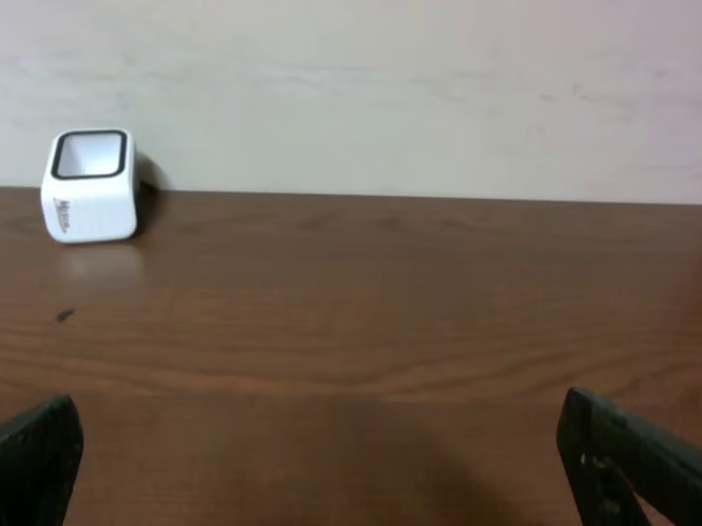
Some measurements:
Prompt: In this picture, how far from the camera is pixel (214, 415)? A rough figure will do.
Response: 12 inches

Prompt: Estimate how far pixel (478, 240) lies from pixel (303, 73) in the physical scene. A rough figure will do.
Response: 11 inches

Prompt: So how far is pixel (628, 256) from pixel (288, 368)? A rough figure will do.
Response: 15 inches

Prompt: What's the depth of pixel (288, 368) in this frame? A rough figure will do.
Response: 13 inches

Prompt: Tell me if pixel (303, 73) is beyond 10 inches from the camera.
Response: Yes

